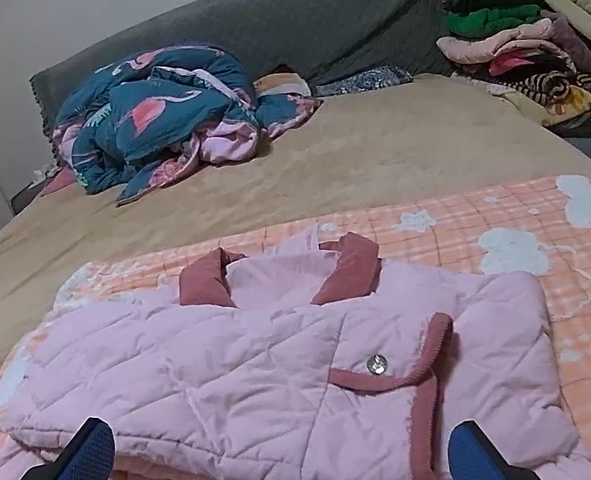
### Give me the depth of the point at column 16, row 368. Answer in centimeters.
49.5 centimeters

### Give me the depth of the point at column 219, row 98. Answer in centimeters.
112.7 centimeters

### Give me the depth of the point at column 498, row 242. Answer in centimeters.
49.6 centimeters

### Give me the depth of the point at column 589, row 234. Answer in centimeters.
45.3 centimeters

### Give me the depth of the point at column 497, row 474. Answer in centimeters.
7.3 centimeters

### Give me the depth of the point at column 406, row 363. Answer in centimeters.
26.5 centimeters

### From this vantage point, how far off is the point at column 90, row 49 in centimeters?
190.1 centimeters

